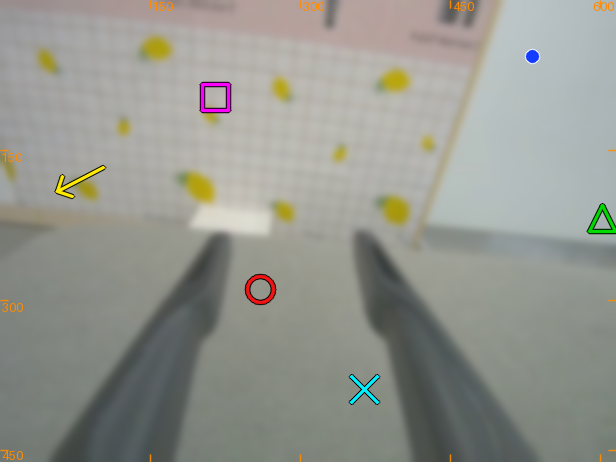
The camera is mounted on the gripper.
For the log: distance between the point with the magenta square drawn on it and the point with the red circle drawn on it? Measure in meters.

It's about 0.620 m.

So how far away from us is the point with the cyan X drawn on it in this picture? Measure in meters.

Roughly 0.248 m from the viewpoint.

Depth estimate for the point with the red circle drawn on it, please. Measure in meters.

The camera is 0.327 m from the point with the red circle drawn on it.

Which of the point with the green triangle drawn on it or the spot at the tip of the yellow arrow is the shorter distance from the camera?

The spot at the tip of the yellow arrow sits closer.

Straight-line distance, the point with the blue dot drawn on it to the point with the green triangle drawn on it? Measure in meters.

Estimated: 0.741 m.

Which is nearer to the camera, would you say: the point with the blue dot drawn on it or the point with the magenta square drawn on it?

the point with the magenta square drawn on it

